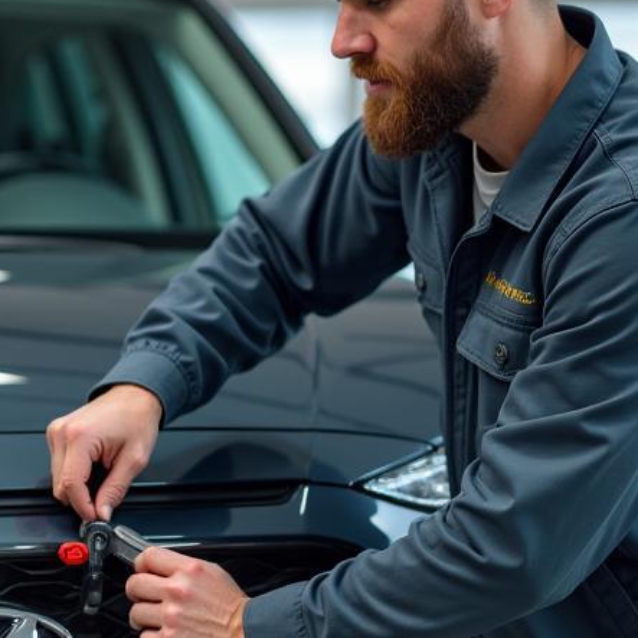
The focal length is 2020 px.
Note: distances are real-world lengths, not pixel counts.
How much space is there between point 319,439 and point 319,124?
281 inches

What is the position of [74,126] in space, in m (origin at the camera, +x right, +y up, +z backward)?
(-0.42, 0.33, -3.42)

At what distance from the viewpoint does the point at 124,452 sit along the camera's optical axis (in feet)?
6.31

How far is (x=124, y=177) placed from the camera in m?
3.36

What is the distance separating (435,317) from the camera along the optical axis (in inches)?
83.6

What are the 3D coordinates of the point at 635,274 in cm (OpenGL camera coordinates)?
(27, 4, -176)

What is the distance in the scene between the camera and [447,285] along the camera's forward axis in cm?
203

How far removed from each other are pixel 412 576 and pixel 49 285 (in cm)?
83

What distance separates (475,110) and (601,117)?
0.39ft

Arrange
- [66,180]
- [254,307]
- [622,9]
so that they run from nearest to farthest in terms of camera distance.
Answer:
1. [254,307]
2. [66,180]
3. [622,9]

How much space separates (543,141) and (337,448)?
37 cm

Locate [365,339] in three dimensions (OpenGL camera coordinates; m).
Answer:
(0.05, -0.02, -2.35)

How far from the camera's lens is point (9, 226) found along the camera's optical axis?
9.36 feet

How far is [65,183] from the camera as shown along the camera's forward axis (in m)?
3.14

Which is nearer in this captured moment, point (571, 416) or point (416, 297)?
point (571, 416)

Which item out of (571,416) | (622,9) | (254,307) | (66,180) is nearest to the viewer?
(571,416)

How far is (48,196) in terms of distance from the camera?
3.09 metres

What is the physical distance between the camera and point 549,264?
6.08 feet

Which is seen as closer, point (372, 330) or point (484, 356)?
point (484, 356)

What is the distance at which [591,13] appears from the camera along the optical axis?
80.0 inches

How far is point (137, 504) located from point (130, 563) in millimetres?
87

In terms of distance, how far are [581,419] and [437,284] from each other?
0.39 metres
